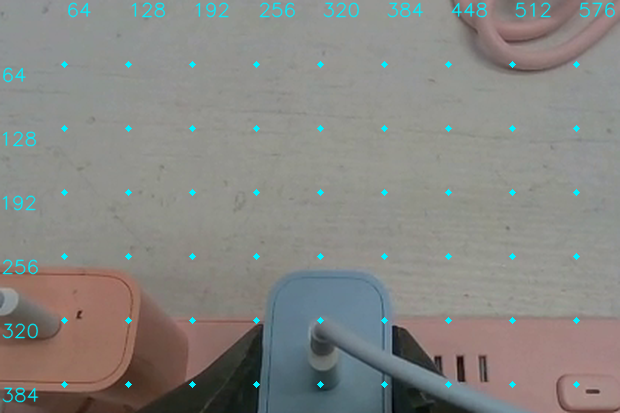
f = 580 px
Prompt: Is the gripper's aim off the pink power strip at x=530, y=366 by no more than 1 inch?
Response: no

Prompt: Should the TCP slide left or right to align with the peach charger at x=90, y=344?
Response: left

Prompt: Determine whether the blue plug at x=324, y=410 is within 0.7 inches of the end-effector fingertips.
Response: no

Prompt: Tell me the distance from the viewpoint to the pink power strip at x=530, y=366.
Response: 6.4 inches

